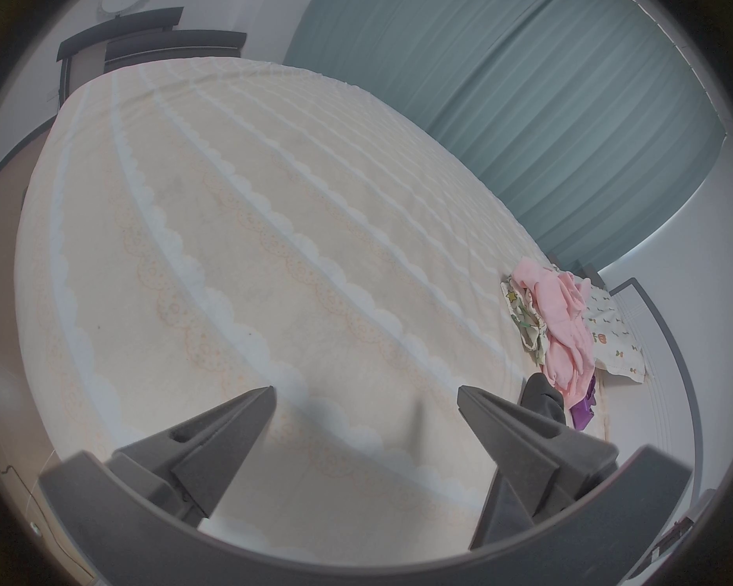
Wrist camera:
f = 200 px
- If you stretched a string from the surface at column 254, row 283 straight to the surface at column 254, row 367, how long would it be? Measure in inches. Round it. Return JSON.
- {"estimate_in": 2}
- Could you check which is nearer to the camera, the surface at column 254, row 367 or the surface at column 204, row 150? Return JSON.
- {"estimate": "surface at column 254, row 367"}
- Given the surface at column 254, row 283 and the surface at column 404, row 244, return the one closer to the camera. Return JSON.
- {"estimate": "surface at column 254, row 283"}
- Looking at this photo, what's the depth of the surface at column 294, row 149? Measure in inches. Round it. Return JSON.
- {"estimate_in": 8}
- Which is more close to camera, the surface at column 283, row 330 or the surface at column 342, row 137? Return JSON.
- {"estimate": "surface at column 283, row 330"}
